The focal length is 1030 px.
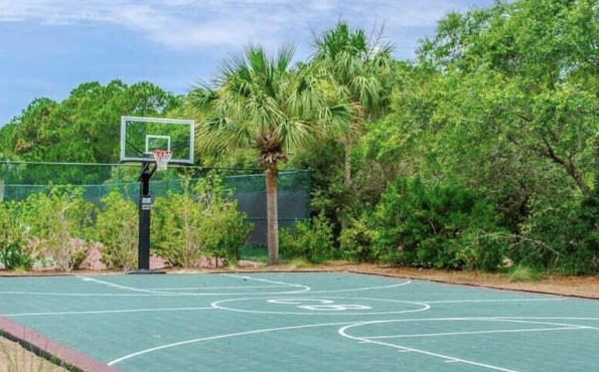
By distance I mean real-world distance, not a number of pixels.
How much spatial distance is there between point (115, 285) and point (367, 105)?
1265 cm

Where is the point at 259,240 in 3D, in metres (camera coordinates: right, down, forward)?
(-1.15, 1.58, 29.90)

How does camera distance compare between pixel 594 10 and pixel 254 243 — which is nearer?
pixel 594 10

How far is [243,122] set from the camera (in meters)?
27.2

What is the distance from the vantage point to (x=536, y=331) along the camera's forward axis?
1352 centimetres

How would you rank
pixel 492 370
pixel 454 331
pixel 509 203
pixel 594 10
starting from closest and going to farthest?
pixel 492 370 → pixel 454 331 → pixel 594 10 → pixel 509 203

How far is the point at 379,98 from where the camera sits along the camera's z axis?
32212 mm

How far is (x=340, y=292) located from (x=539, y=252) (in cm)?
561

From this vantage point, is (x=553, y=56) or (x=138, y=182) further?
(x=138, y=182)

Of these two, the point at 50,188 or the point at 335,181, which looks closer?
the point at 50,188

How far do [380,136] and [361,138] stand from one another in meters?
1.89

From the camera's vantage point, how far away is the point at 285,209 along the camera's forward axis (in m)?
29.9

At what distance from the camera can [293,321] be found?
14.6 meters

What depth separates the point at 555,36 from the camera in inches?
839

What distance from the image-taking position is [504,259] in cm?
2462

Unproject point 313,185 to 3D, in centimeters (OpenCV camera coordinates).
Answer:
(42, -2, 3048)

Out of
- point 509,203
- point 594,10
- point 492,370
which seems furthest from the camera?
point 509,203

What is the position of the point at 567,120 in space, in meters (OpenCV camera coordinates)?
(5.45, -1.34, 20.71)

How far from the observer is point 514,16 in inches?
907

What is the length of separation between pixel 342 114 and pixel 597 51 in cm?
835

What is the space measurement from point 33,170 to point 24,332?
63.5ft

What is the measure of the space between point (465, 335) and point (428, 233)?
12923 millimetres

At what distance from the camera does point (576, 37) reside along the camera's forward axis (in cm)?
2093
